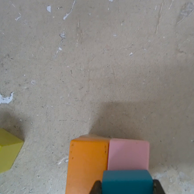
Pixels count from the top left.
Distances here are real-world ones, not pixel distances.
distance from pixel (x=39, y=121) to pixel (x=22, y=84)	4.3 centimetres.
nearer to lens (pixel (x=76, y=79) / pixel (x=147, y=148))	Pixel (x=147, y=148).
pixel (x=29, y=66) depth value	18.2 centimetres.
Distance (pixel (x=96, y=50), pixel (x=170, y=187))	15.3 centimetres.
